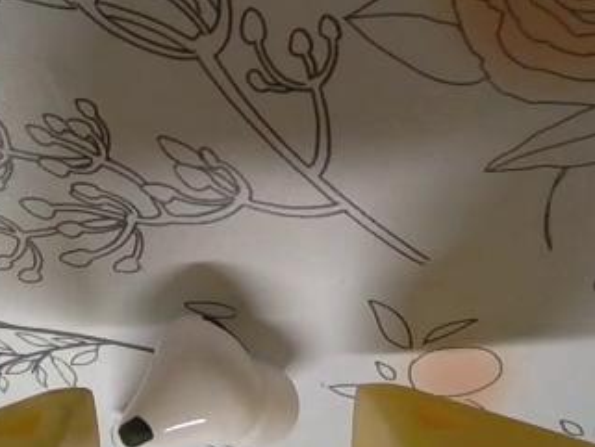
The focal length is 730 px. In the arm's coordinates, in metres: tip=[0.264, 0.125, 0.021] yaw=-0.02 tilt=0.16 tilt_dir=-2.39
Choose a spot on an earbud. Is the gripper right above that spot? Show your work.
Earbud: at (204, 392)
Going straight down, the gripper lands at: (225, 418)
Gap right in the picture ≈ -0.003 m
Gap up in the picture ≈ 0.005 m
Picture right, in the arm's axes = (cos(yaw), sin(yaw)) = (cos(-0.02), sin(-0.02)) = (1.000, -0.020)
Picture up, in the arm's axes = (-sin(yaw), cos(yaw)) = (0.020, 1.000)
Move = gap right × picture right + gap up × picture up = -0.003 × (1.000, -0.020) + 0.005 × (0.020, 1.000) = (-0.003, 0.005) m
New position = tip + move = (0.264, 0.125) + (-0.003, 0.005) = (0.261, 0.130) m
Length of the move = √((-0.003)² + 0.005²) = 0.006 m
Lined up (within 0.02 m)? 0.006 < 0.02, so yes
